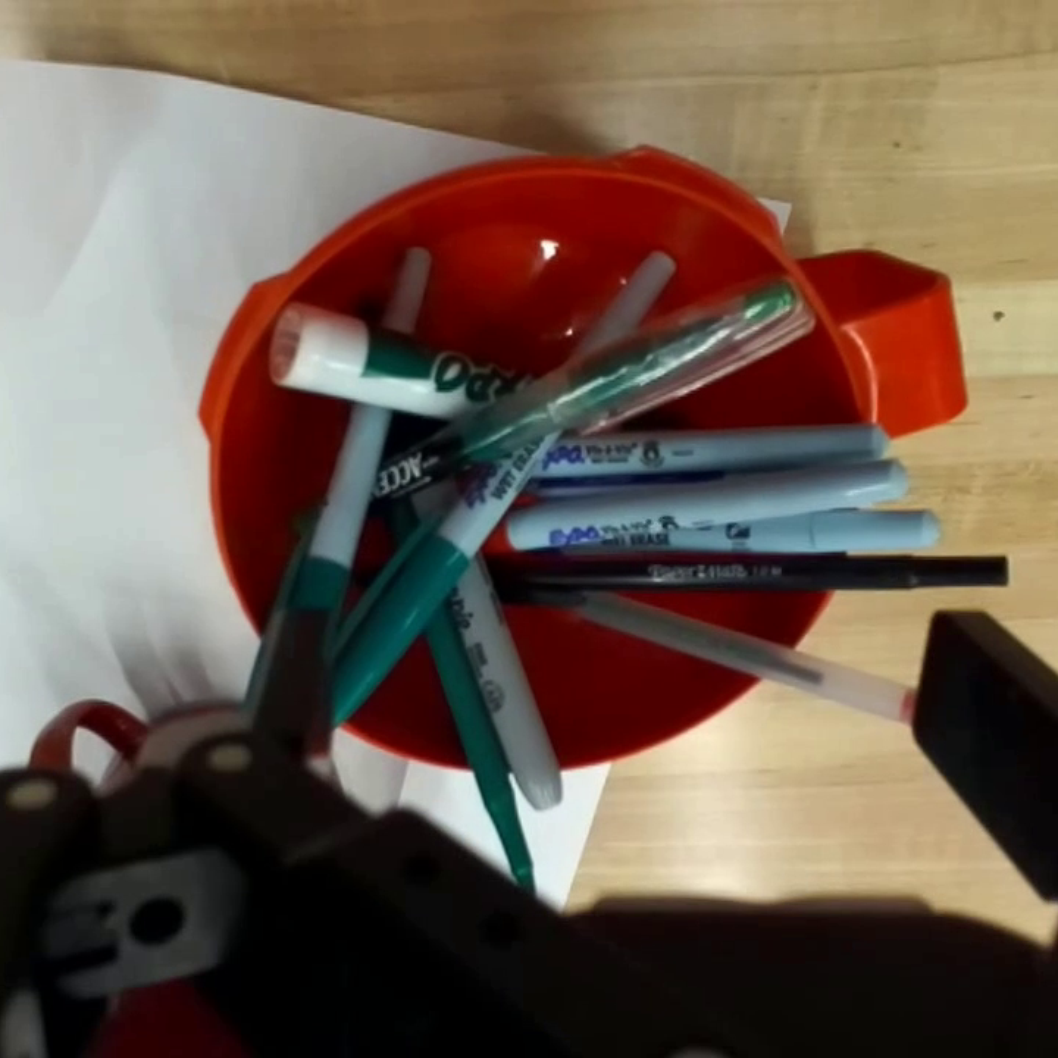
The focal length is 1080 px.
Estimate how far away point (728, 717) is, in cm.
34.5
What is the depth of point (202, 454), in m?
0.31
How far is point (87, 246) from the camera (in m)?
0.28
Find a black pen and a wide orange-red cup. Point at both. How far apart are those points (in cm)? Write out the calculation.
Black pen: at (764, 570), depth ≈ 23.3 cm
Wide orange-red cup: at (537, 229), depth ≈ 27.4 cm
Offset across the image ≈ 9.6 cm
Depth offset = 27.4 - 23.3 = 4.1 cm
Distance = sqrt(offset across the image^2 + depth offset^2) = sqrt(9.6^2 + 4.1^2) = 10.4 cm
